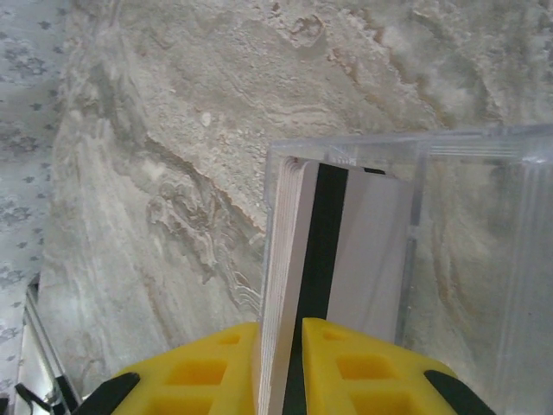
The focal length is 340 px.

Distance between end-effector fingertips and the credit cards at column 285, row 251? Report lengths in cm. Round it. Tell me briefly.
Around 2 centimeters, I'd say.

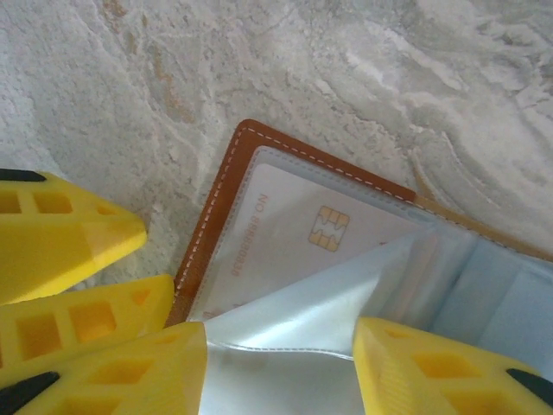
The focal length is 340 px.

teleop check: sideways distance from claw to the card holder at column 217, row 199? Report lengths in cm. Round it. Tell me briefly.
Best guess: 2 centimeters left.

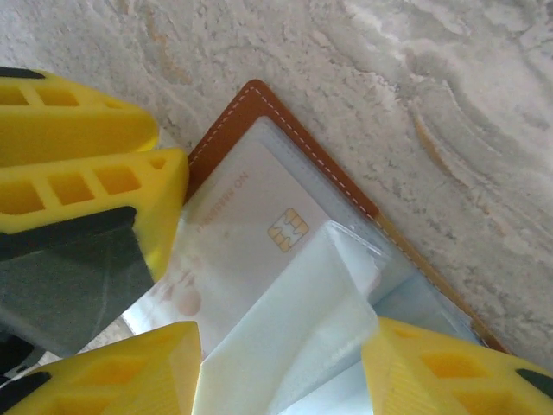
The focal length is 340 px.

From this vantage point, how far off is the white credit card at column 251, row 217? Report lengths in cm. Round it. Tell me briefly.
About 10 centimeters.

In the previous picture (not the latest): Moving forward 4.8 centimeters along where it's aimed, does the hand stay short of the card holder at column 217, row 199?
no

